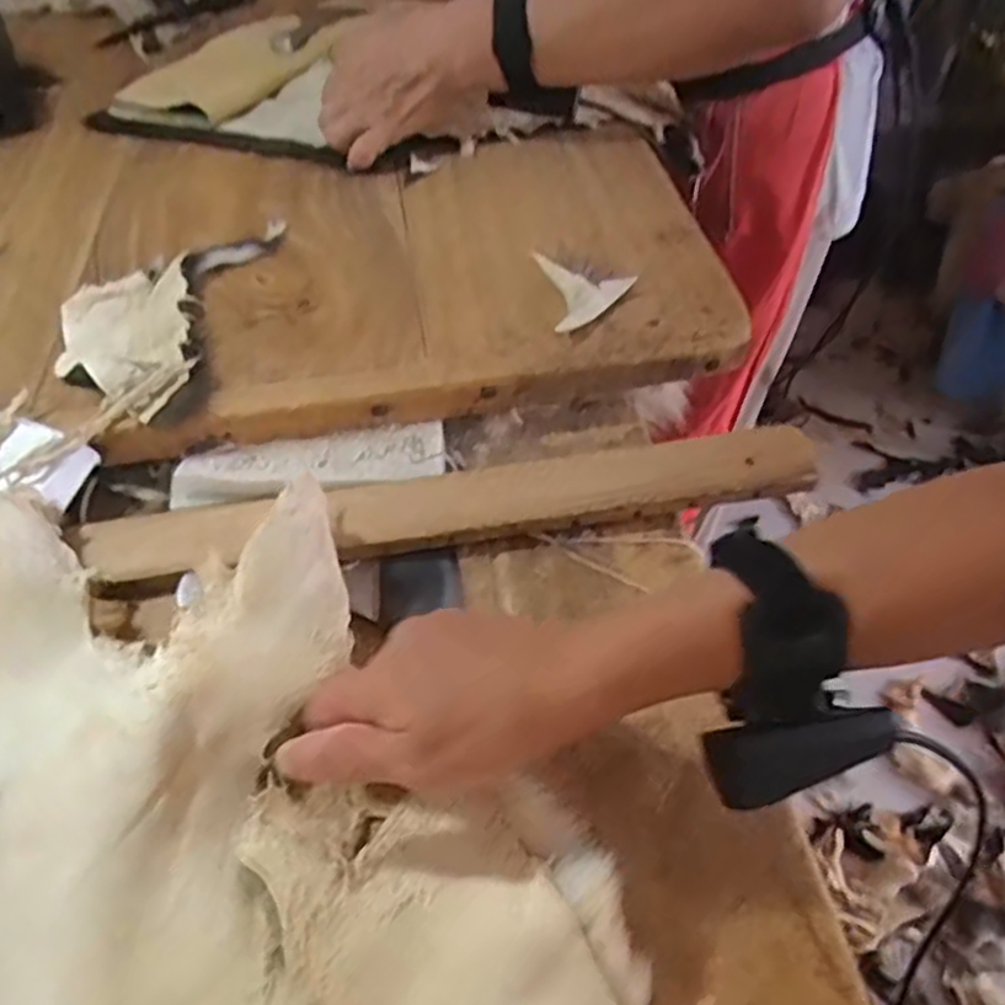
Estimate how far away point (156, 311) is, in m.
0.517
